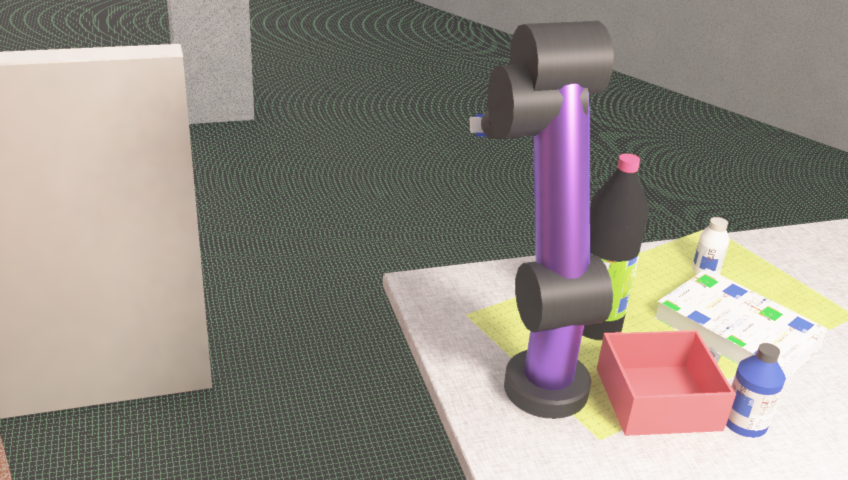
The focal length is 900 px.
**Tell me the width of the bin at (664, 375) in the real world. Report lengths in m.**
Around 0.18 meters.

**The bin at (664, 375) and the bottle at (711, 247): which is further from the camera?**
The bottle.

